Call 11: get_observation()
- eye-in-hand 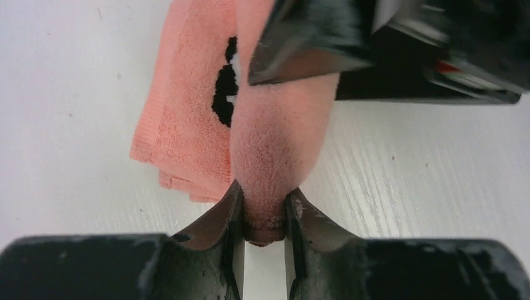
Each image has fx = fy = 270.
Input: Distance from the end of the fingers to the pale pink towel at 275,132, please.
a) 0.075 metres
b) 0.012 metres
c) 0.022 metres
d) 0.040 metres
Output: d
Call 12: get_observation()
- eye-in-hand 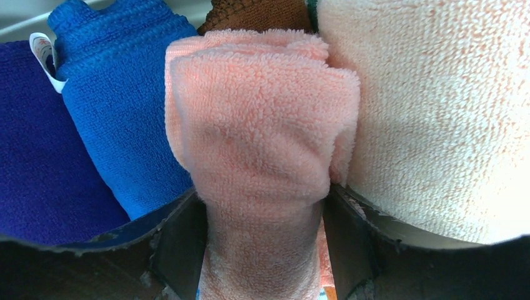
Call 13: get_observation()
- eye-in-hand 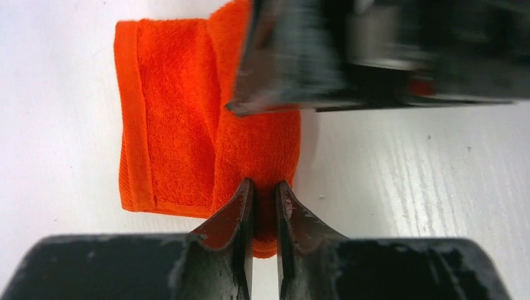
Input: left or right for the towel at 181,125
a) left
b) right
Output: a
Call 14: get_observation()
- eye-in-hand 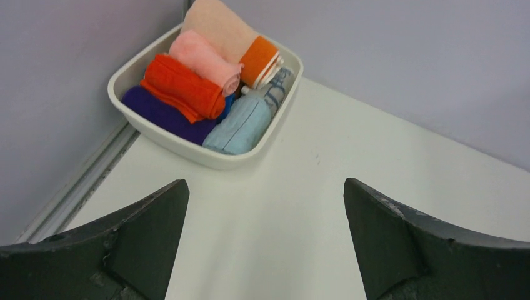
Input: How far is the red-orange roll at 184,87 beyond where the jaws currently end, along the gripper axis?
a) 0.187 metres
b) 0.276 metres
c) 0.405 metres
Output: b
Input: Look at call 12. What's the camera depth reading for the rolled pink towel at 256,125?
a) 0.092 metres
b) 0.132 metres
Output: a
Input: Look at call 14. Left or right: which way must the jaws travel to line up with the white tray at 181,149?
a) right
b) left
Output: b
